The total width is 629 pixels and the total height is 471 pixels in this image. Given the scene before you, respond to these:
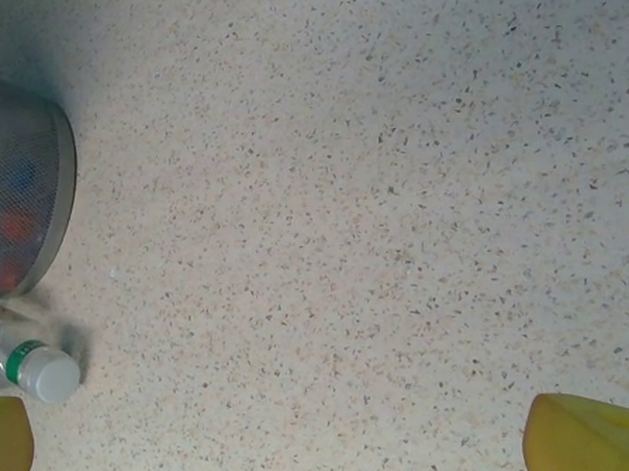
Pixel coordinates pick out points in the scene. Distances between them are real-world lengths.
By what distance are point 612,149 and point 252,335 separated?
223 millimetres

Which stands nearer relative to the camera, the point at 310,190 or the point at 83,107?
the point at 310,190

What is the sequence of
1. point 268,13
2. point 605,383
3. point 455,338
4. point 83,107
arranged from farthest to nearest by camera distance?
point 83,107, point 268,13, point 455,338, point 605,383

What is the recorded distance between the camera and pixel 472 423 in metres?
0.271

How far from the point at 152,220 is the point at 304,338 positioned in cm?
16.9

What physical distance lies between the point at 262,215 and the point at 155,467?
196 mm

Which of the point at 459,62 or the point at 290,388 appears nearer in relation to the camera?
the point at 459,62

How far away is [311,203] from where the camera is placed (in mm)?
341

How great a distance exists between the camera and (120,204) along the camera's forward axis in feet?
1.477

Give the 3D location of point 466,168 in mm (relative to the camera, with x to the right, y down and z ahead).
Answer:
(77, -35, 289)

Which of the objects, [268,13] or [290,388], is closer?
[290,388]

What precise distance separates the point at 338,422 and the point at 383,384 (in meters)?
0.036

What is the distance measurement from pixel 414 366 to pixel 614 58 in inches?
6.83

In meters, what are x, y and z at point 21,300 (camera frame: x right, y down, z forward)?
(-0.289, 0.064, 0.521)

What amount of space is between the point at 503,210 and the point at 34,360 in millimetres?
356

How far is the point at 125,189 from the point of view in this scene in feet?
1.469

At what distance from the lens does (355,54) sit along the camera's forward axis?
0.337 metres

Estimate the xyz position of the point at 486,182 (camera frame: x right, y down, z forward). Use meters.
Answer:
(0.085, -0.027, 0.282)

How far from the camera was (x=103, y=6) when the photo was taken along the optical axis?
0.509m

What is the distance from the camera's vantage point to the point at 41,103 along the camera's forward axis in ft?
1.657

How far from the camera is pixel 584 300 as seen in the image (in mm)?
252

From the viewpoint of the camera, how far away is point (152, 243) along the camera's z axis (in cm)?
41.9

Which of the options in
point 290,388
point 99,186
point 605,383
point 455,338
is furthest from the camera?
point 99,186
